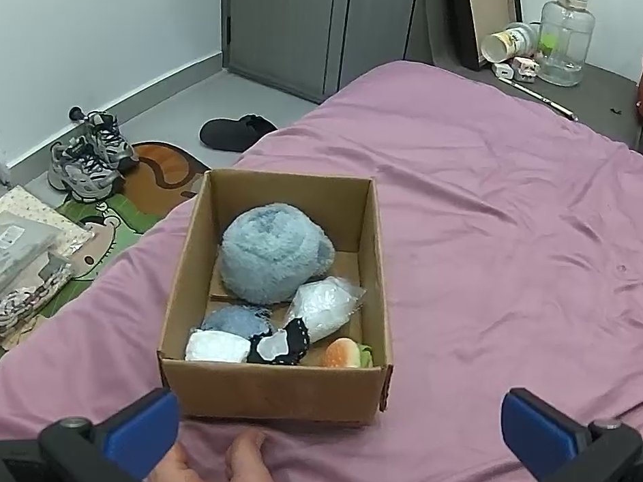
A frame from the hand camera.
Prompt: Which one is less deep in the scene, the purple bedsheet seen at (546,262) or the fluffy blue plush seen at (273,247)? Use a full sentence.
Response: Measured from the camera, the closer of the purple bedsheet seen at (546,262) and the fluffy blue plush seen at (273,247) is the fluffy blue plush.

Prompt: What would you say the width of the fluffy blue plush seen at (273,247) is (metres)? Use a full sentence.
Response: Side to side, the width of the fluffy blue plush seen at (273,247) is about 0.093 m.

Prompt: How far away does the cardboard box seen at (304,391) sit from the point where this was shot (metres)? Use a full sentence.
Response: Measured from the camera, the cardboard box seen at (304,391) is 0.333 m away.

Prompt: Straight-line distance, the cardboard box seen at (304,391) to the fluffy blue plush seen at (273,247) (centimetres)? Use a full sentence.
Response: As the crow flies, the cardboard box seen at (304,391) to the fluffy blue plush seen at (273,247) is 12.9 cm.

